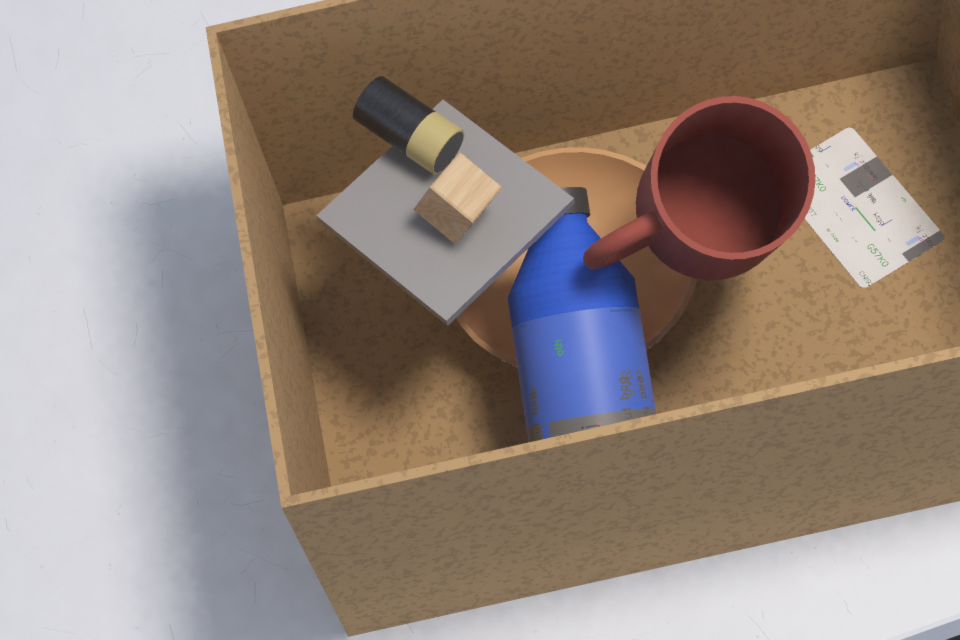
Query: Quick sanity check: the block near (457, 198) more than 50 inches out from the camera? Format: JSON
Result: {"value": false}
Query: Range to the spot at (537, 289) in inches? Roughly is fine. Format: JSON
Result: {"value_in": 41}
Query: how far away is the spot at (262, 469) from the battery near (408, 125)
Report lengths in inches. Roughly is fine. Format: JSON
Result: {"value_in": 8}
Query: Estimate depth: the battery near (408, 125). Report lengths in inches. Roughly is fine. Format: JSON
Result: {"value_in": 41}
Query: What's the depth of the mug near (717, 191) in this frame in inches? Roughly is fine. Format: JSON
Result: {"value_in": 42}
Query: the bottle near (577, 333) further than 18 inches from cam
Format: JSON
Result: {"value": true}
